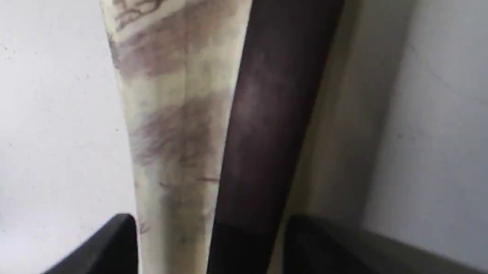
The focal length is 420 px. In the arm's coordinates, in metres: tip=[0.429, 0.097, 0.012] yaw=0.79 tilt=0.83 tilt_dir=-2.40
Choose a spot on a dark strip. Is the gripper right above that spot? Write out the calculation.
Dark strip: pixel (291, 28)
Going straight down, the gripper lands at: (211, 244)
Gap right in the image ≈ 0.022 m
Gap up in the image ≈ 0.061 m
Image right, in the arm's axes = (cos(yaw), sin(yaw)) = (cos(0.79), sin(0.79)) = (0.704, 0.710)
Image up, in the arm's axes = (-sin(yaw), cos(yaw)) = (-0.710, 0.704)
Move = gap right × image right + gap up × image up = 0.022 × (0.704, 0.710) + 0.061 × (-0.710, 0.704) = (-0.028, 0.059) m
New position = tip + move = (0.429, 0.097) + (-0.028, 0.059) = (0.401, 0.156) m
Length of the move = √((-0.028)² + 0.059²) = 0.065 m
Lined up (within 0.02 m)? 0.065 ≥ 0.02, so no
